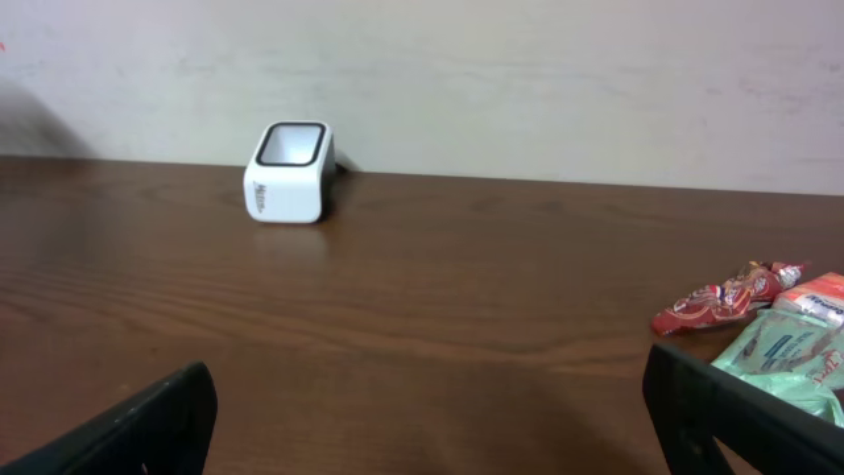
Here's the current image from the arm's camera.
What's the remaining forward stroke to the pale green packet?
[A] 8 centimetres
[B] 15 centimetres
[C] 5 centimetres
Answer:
[B]
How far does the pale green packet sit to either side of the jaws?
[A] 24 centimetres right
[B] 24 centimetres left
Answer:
[A]
